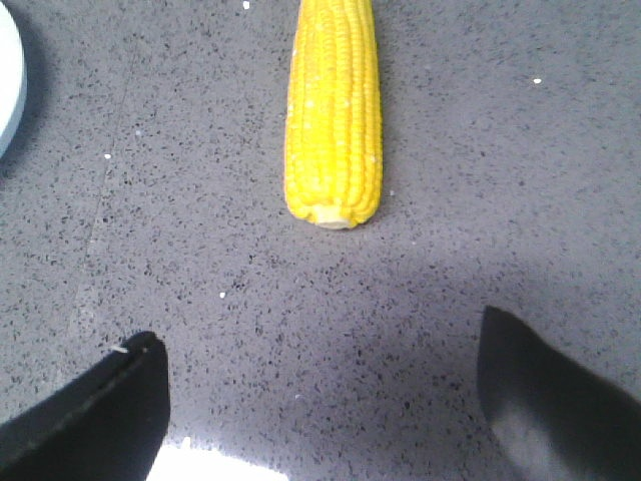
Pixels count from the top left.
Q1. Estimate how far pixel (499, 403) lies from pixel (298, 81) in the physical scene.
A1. 19.7 centimeters

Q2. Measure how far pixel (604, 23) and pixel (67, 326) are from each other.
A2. 36.8 centimeters

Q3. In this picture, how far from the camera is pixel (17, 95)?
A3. 27.6 centimeters

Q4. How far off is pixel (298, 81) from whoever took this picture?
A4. 26.0 centimeters

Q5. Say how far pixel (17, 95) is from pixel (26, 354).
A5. 14.1 centimeters

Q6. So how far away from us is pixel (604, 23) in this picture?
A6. 32.0 centimeters

